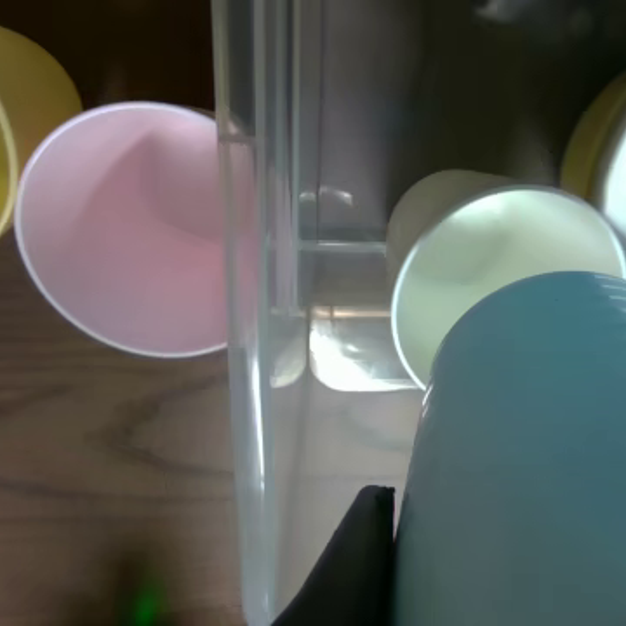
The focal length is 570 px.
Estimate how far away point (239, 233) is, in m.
0.244
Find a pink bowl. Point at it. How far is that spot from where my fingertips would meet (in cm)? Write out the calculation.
Where the fingertips would meet: at (384, 513), depth ≈ 9.5 cm
Pink bowl: at (117, 207), depth ≈ 19.9 cm
Ahead = object depth - fingertip depth = 19.9 - 9.5 = 10.4 cm
Right of the fingertips ≈ -9.6 cm
Down from the fingertips ≈ -7.1 cm
Straight-line distance = sqrt(ahead^2 + right^2 + down^2) = sqrt(10.4^2 + (-9.6)^2 + (-7.1)^2) = 15.8 cm
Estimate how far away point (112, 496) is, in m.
0.299
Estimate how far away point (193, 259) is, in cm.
23.0
